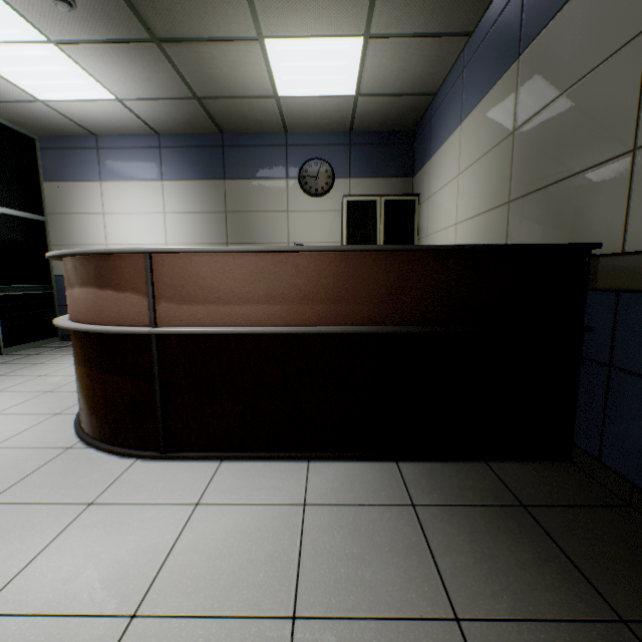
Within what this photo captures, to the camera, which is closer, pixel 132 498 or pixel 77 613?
pixel 77 613

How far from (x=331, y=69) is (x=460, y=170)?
1789 millimetres

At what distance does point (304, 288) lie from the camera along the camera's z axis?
5.66 feet

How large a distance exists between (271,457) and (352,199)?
3836 millimetres

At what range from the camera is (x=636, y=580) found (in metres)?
1.11

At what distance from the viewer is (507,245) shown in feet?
5.27

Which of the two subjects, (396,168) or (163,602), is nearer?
(163,602)

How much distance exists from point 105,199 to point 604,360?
646 cm

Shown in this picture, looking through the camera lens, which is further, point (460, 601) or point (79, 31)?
point (79, 31)

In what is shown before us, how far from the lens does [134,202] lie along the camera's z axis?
5.20 metres

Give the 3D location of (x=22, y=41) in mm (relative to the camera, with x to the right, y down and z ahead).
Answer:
(-2858, -2676, 3074)

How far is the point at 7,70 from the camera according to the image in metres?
3.48

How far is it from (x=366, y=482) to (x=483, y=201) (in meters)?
2.54

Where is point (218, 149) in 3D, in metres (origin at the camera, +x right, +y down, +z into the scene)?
(-1.63, -2.70, 5.07)

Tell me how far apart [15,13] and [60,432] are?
11.6 feet

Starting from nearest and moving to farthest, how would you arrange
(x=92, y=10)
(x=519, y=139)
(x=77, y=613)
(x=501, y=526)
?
(x=77, y=613) < (x=501, y=526) < (x=519, y=139) < (x=92, y=10)

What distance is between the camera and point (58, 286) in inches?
213

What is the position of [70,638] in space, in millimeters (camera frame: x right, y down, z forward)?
(-732, 929, 939)

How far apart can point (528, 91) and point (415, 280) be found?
171cm

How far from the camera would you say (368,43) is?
10.2 feet

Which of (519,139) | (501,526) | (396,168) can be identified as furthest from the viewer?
(396,168)

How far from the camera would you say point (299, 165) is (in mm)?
5086

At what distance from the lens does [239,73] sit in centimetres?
356
